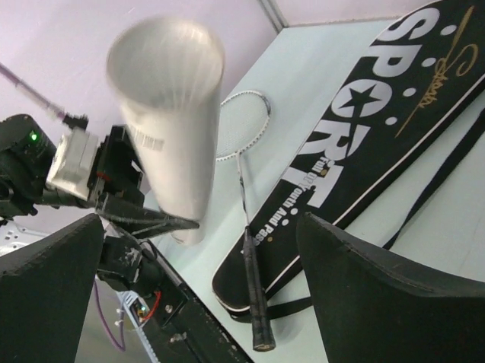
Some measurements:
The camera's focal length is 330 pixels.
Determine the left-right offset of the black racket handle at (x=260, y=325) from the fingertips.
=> Right by 85 millimetres.
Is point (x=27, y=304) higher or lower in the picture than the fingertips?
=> Lower.
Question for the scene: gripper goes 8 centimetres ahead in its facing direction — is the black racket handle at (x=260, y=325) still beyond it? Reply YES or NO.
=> NO.
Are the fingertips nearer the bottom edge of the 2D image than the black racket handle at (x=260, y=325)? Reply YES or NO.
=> NO.
